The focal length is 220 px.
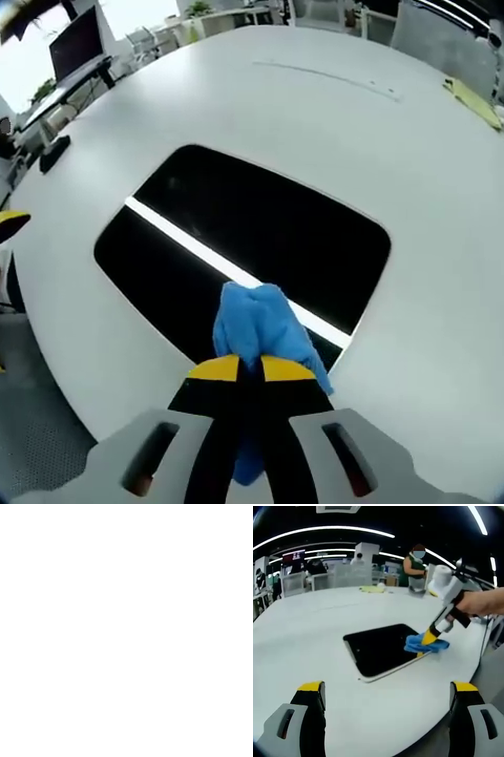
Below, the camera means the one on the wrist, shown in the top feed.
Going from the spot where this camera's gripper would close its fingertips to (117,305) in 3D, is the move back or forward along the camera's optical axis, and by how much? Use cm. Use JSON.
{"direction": "forward", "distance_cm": 3.1}

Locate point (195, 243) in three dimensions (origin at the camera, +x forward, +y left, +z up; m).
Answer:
(0.167, 0.044, 0.006)

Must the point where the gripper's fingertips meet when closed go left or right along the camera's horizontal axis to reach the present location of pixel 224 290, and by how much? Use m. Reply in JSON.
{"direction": "left", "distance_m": 0.021}

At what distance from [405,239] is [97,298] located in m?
0.27

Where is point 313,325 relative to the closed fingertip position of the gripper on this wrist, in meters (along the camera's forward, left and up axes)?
(0.005, -0.034, 0.011)

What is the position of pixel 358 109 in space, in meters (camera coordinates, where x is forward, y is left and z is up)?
(0.226, -0.145, 0.190)

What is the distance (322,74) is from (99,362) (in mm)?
499

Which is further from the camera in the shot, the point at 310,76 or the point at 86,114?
the point at 86,114

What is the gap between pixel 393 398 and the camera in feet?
0.35

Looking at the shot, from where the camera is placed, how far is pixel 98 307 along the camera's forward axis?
0.523 ft

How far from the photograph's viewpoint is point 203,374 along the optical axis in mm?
82

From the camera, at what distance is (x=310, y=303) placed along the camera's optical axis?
13.9cm

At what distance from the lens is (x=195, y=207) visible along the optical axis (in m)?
0.18

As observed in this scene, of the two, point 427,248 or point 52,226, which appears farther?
point 52,226

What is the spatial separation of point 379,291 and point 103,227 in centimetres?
26.0

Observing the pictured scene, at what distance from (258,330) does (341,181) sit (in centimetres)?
14.7

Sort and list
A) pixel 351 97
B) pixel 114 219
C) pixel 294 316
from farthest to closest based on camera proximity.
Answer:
pixel 351 97 > pixel 114 219 > pixel 294 316

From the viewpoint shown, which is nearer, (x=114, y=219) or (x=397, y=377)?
(x=397, y=377)

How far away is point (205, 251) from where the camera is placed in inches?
6.42

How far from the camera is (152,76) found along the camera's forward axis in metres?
0.40

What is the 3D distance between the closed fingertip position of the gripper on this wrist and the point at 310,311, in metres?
0.04

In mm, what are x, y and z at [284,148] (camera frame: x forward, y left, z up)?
(203, -34, 103)

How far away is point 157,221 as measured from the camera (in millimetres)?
181

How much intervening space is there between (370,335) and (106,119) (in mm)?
541

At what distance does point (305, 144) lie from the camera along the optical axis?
0.666 feet

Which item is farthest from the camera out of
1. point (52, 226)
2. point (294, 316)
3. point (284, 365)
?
point (52, 226)

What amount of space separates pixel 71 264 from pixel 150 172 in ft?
0.45
